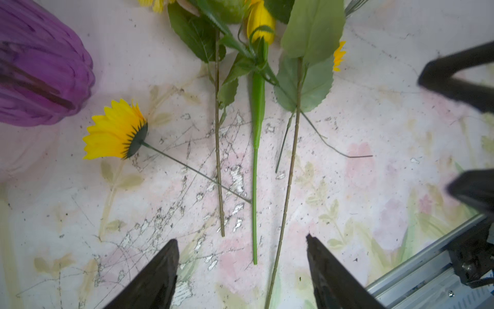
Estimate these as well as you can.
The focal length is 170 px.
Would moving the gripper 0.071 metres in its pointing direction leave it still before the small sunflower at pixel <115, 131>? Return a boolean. True
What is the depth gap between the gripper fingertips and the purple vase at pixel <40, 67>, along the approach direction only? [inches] Around 3.5 inches forward.
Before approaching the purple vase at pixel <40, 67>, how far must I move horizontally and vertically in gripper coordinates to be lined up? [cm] The sideways and vertical offset from the gripper's axis to the purple vase at pixel <40, 67> is 16.3 centimetres to the left and 8.1 centimetres up.
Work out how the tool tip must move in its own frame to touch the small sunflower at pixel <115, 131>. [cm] It's 12.1 centimetres to the left, 2.9 centimetres up and 9.1 centimetres forward in the gripper's frame.
